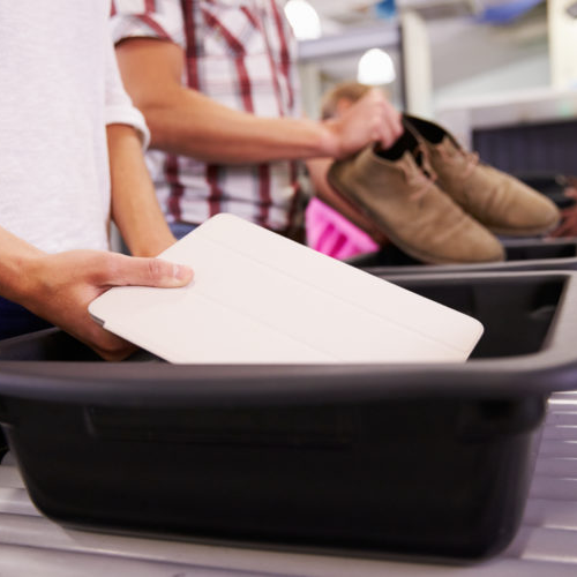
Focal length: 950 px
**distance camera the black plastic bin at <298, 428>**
Close to 63.5 cm.

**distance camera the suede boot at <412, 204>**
Close to 119.1 cm.

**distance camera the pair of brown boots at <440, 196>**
Close to 119.8 cm.

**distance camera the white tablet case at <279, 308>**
Close to 73.1 cm.

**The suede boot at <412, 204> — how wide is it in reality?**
9.0 cm, roughly.

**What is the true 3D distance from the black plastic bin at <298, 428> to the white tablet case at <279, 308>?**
Looks like 12.5 cm.

